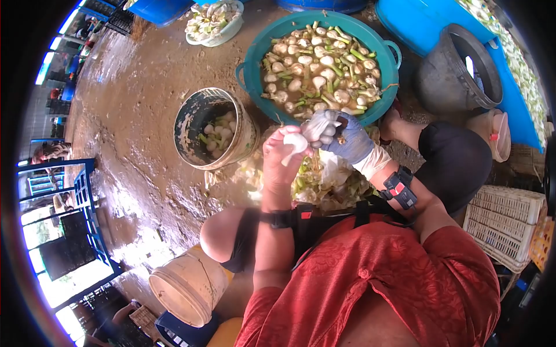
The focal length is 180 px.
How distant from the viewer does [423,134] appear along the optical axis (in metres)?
0.356

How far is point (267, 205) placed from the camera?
0.334 metres

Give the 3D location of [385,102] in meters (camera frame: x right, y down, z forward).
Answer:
(0.308, -0.239, 0.479)

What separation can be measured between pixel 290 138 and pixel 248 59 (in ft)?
1.413

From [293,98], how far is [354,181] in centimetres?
34.3

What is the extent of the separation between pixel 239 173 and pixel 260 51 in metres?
0.494

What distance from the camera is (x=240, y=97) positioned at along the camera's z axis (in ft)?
2.241

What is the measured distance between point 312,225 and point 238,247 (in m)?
0.658

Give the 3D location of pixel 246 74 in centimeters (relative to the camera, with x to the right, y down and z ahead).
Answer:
(-14.8, -34.3, 51.7)

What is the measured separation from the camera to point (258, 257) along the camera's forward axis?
1.074ft

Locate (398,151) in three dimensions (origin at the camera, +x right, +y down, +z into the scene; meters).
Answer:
(0.438, -0.098, 0.613)

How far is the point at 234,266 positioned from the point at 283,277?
0.390 feet

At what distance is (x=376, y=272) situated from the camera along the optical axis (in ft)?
0.612

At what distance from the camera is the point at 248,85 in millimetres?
519

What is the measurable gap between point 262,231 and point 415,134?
478 millimetres

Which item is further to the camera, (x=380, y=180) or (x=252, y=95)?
(x=252, y=95)

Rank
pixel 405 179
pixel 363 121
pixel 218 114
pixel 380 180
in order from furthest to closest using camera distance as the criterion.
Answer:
pixel 218 114, pixel 363 121, pixel 380 180, pixel 405 179

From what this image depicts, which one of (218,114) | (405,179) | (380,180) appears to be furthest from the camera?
(218,114)

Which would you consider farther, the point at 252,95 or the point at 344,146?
the point at 252,95

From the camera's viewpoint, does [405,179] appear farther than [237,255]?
No

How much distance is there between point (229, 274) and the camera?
2.231 feet

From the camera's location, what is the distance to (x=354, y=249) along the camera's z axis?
23.5cm

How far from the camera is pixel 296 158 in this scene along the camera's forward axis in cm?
33.4
